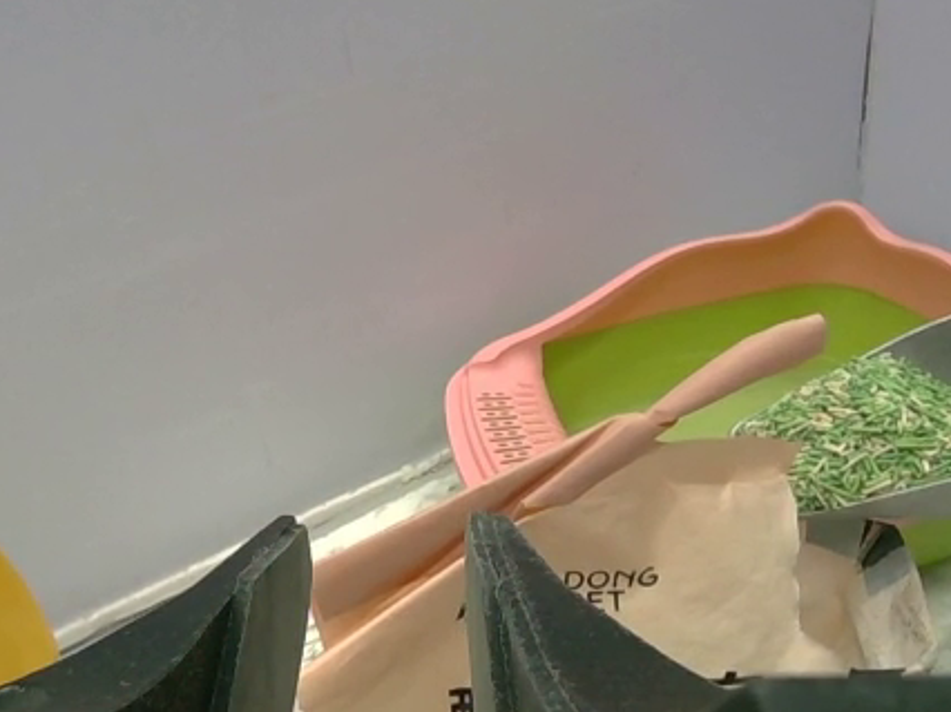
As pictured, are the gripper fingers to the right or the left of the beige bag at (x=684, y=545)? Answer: Left.
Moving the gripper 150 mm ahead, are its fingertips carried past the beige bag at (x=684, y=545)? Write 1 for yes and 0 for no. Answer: 1
